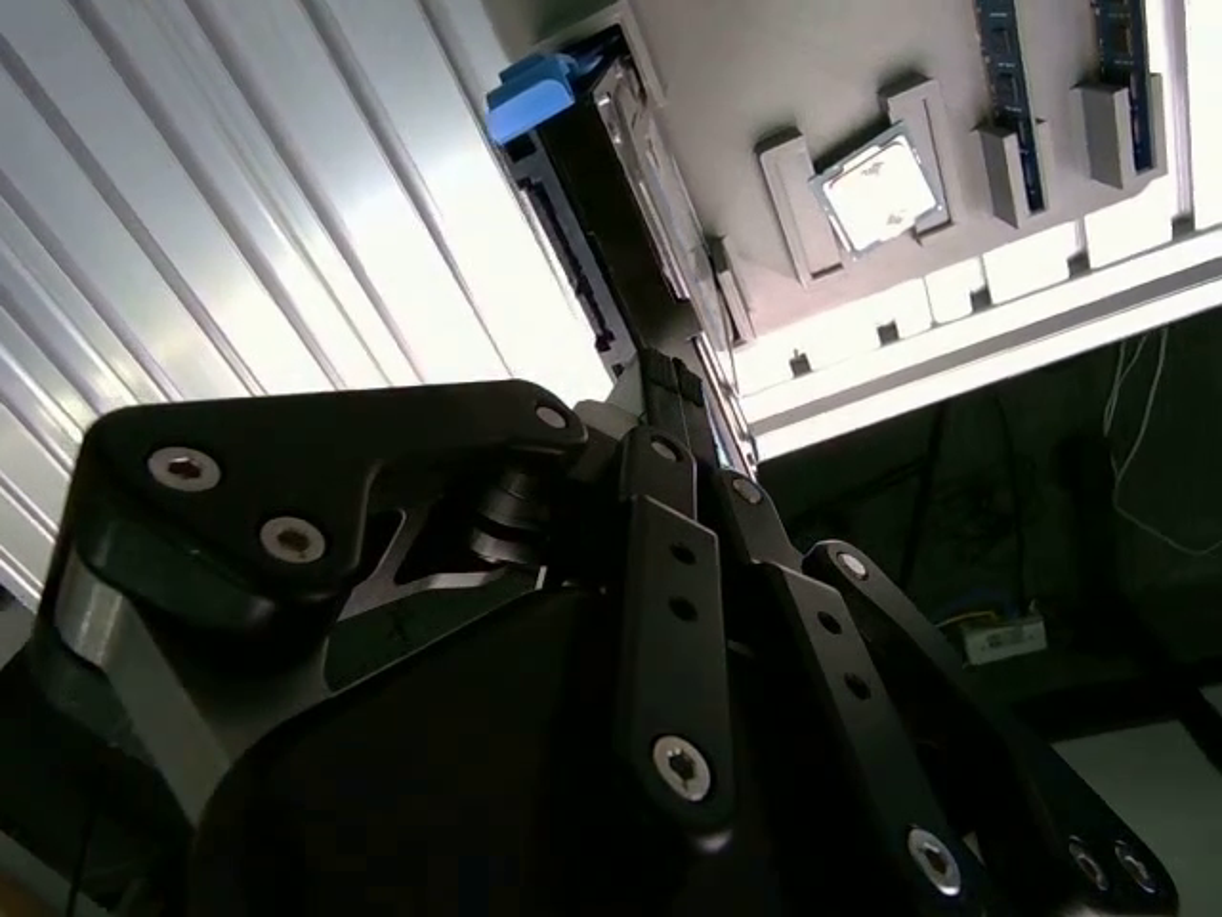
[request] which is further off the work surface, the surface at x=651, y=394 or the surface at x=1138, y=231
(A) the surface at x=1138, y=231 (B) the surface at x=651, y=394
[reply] (B)
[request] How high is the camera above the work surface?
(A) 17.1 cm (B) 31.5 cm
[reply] (B)
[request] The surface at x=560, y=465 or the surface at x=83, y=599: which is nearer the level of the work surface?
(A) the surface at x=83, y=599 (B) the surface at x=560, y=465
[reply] (B)
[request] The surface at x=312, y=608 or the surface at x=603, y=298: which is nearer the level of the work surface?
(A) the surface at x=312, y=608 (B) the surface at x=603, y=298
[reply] (B)
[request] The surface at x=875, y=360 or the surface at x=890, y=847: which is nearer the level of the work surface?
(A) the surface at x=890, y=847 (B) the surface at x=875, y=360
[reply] (B)
